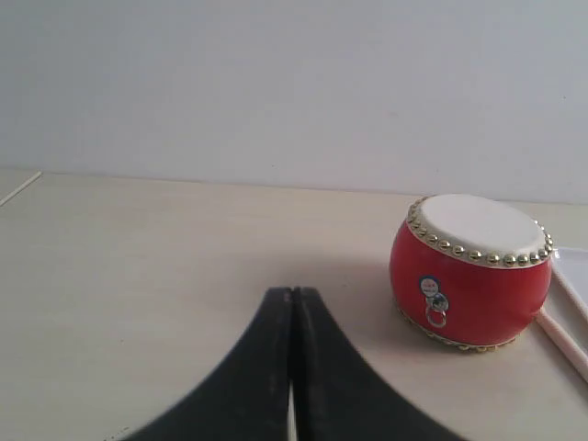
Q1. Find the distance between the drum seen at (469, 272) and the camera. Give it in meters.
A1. 0.366 m

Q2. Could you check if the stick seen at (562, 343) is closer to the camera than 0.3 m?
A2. no

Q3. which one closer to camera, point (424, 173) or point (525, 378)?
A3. point (525, 378)

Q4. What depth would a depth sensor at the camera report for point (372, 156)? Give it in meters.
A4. 0.673 m

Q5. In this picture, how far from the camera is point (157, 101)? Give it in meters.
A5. 0.635 m

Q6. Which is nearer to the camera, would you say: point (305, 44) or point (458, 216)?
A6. point (458, 216)

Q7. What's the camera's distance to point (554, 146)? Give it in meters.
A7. 0.664 m

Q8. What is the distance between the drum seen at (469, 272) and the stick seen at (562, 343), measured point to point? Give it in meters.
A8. 0.142 m

